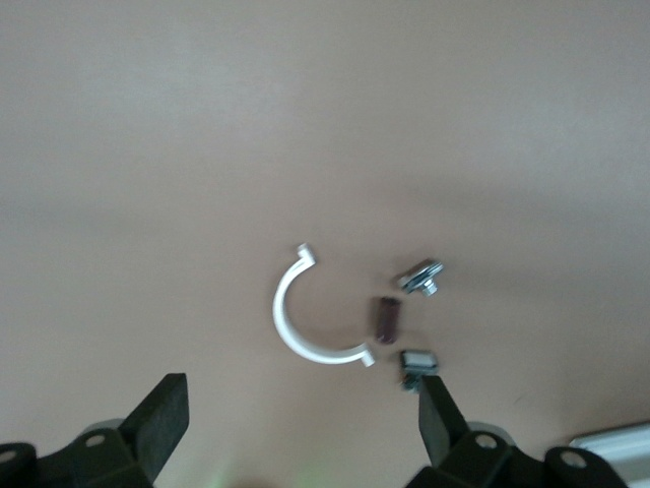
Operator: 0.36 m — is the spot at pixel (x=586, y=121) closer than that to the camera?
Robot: no
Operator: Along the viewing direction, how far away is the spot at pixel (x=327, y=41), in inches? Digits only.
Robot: 18.6
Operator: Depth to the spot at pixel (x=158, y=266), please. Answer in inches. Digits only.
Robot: 21.9
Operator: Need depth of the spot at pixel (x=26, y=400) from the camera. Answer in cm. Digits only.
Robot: 62.2
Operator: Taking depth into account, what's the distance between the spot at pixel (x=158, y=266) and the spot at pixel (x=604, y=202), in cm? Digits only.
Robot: 61.6
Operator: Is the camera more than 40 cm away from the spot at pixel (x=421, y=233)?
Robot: yes
